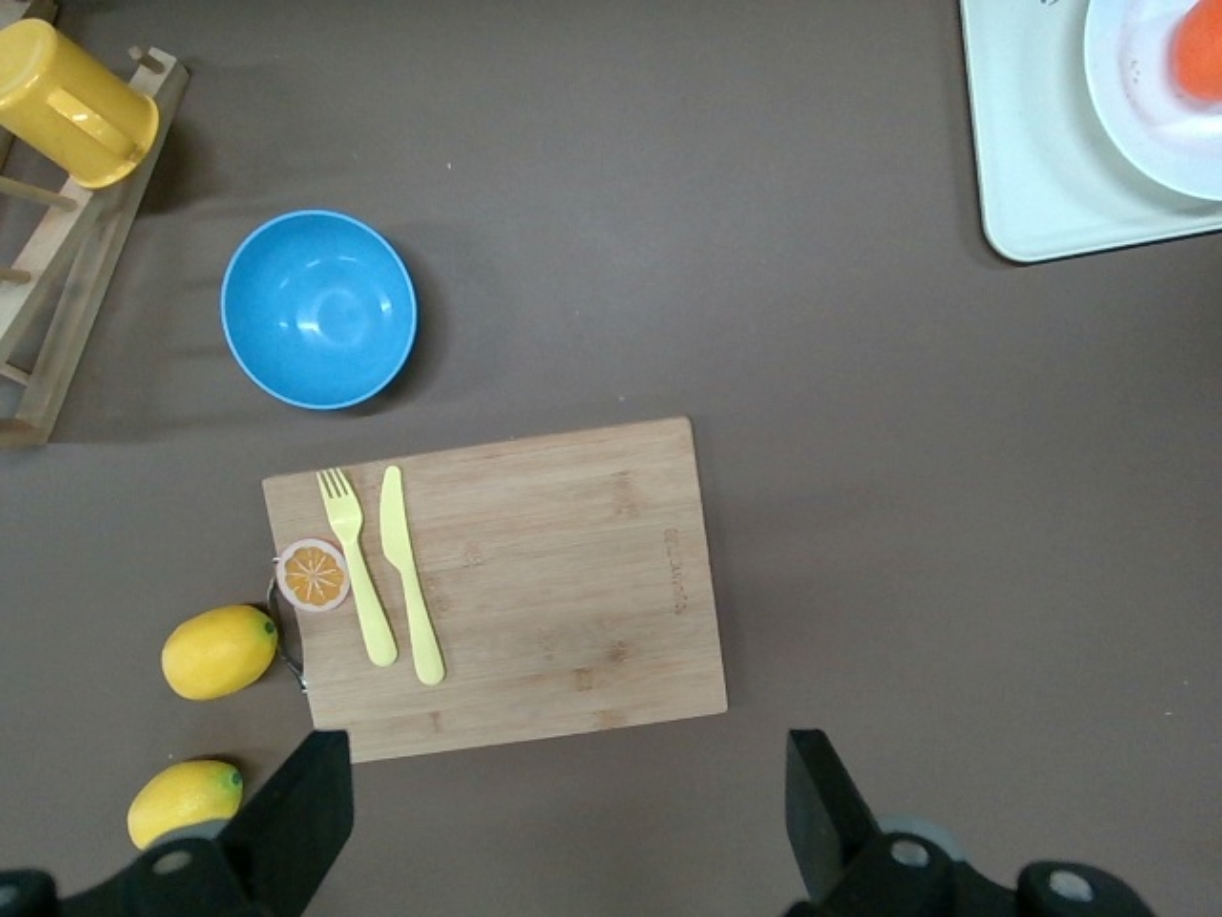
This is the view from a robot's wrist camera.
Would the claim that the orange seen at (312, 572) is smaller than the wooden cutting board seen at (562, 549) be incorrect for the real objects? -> no
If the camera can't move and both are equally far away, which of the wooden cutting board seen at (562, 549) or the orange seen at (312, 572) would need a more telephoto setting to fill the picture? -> the orange
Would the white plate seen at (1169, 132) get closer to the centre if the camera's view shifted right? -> yes
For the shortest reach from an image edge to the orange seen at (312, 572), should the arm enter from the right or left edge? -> left
